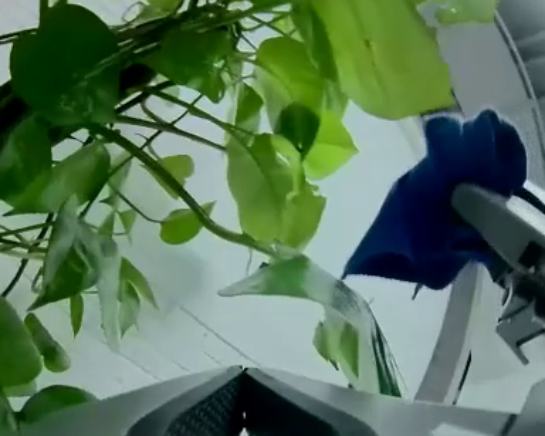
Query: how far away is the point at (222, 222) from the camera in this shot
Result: 56.3 centimetres
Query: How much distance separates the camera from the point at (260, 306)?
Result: 57.4 centimetres
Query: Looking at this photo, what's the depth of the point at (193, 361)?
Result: 44.2 centimetres
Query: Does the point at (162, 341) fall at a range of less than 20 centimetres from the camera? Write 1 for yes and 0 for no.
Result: 0
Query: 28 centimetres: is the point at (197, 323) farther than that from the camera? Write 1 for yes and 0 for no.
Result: 1
